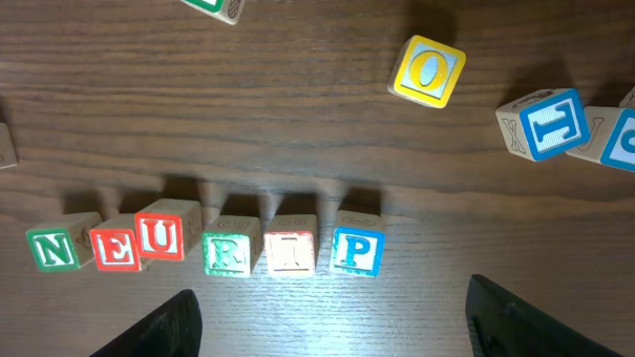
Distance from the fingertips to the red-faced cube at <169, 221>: 15 centimeters.
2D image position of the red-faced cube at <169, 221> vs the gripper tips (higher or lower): Higher.
